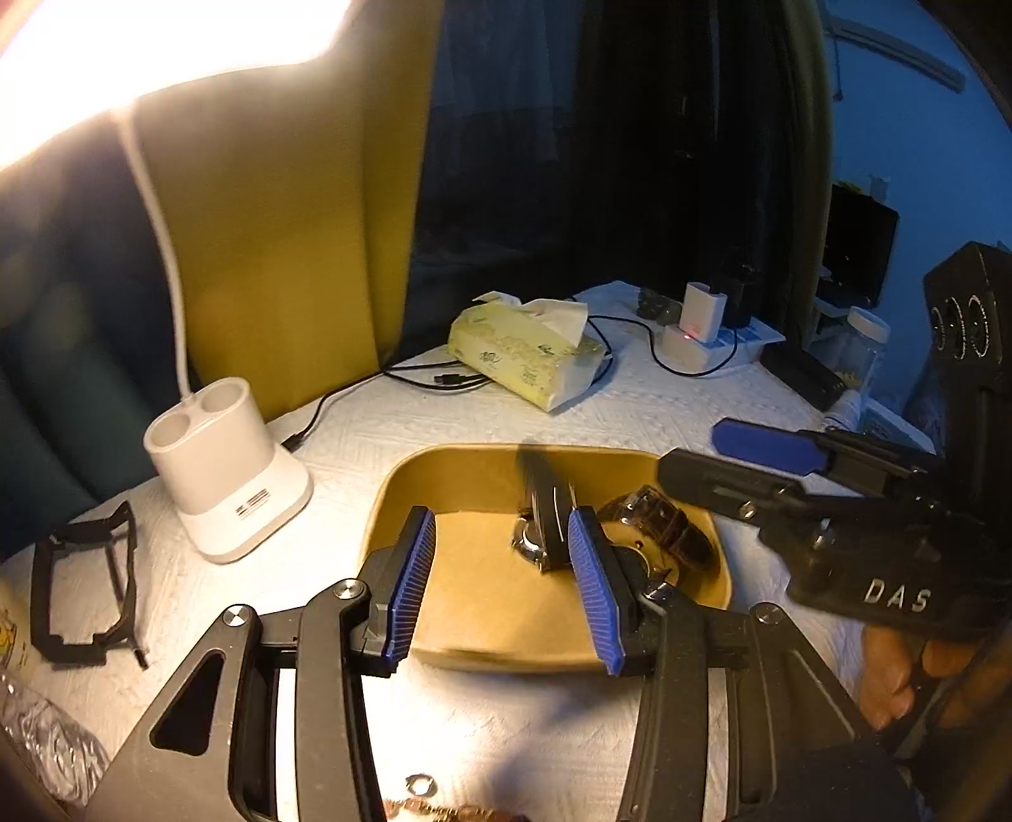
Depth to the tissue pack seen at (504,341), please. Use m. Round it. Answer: 0.32 metres
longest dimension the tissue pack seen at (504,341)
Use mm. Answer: 130 millimetres
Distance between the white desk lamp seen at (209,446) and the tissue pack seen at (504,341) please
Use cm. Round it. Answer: 24 centimetres
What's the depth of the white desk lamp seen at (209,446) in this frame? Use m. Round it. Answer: 0.20 metres
